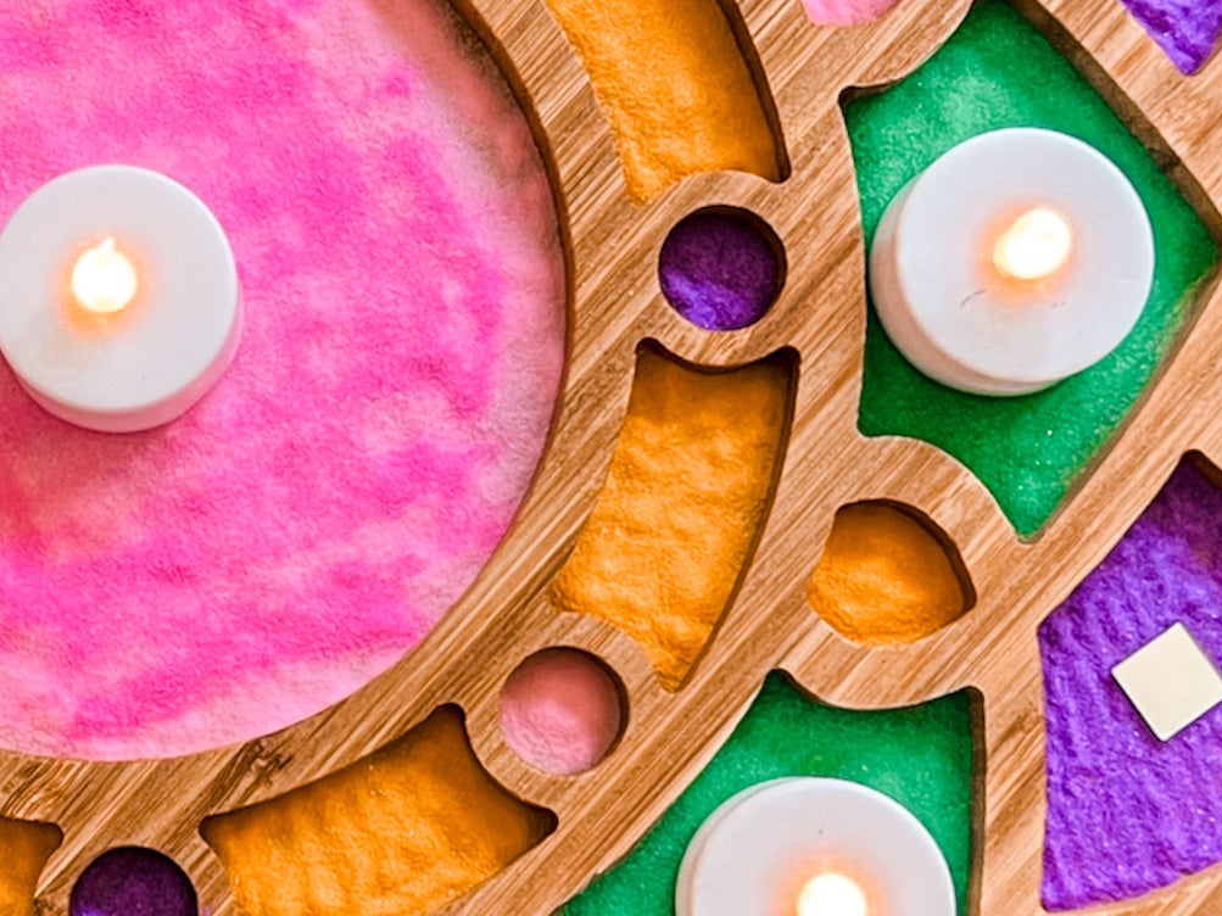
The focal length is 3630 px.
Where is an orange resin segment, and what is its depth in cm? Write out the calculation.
Location: (368, 849)
Edge pixels: (233, 909), (506, 791)
Apparent span = √((506 - 233)² + (909 - 791)²) = 297 px
Actual span ≈ 3.9 cm
Depth = focal length · actual span / apparent span = 3630 · 3.9 / 297 = 47.7 cm
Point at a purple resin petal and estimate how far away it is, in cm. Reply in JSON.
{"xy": [1220, 753], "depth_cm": 49.6}
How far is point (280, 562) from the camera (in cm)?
48.2
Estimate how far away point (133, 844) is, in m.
0.473
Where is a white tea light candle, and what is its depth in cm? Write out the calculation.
Location: (1013, 261)
Edge pixels: (881, 320), (1142, 202)
Apparent span = √((1142 - 881)² + (320 - 202)²) = 286 px
Actual span ≈ 3.8 cm
Depth = focal length · actual span / apparent span = 3630 · 3.8 / 286 = 48.2 cm
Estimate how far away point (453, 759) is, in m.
0.484
